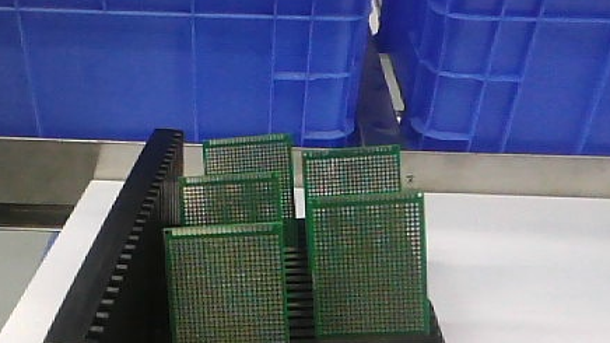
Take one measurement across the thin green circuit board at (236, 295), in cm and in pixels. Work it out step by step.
Actual size ≈ 5.6 cm
Edges: (170, 300), (285, 292)
Size in the image = √((285 − 170)² + (300 − 292)²) = 115 px
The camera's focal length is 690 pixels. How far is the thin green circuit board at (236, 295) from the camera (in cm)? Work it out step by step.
Distance from the camera = focal length × actual size ÷ size in the image = 690 × 5.6 ÷ 115 = 33.6 cm
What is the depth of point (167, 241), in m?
0.327
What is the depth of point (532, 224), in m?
0.532
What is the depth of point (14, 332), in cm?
40.9
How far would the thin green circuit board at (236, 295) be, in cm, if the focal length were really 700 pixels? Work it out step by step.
Distance from the camera = focal length × actual size ÷ size in the image = 700 × 5.6 ÷ 115 = 34.1 cm
